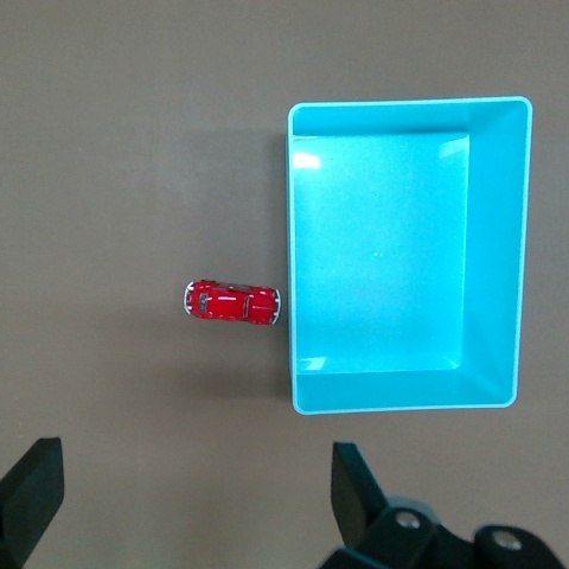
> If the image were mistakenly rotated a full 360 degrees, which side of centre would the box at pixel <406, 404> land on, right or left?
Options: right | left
right
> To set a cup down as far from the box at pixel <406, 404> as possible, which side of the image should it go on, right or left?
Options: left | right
left
